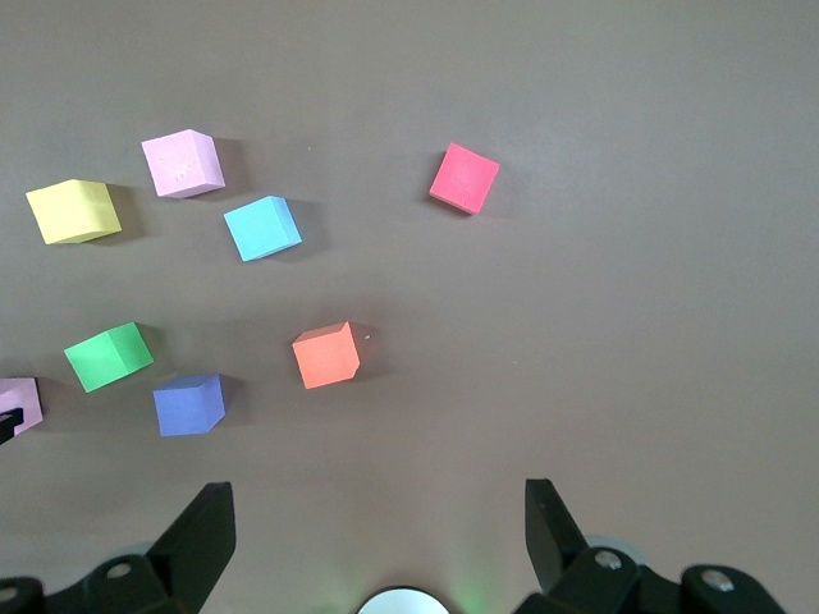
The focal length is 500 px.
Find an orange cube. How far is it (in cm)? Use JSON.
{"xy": [325, 351], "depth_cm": 59.3}
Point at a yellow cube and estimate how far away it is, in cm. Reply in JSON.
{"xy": [72, 210], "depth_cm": 57.1}
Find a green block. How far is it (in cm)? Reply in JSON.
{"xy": [111, 354], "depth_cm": 59.2}
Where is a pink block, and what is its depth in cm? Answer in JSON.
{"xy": [183, 163], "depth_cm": 56.1}
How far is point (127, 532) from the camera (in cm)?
70.5
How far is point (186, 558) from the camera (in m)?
0.117
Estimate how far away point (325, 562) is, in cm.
70.6
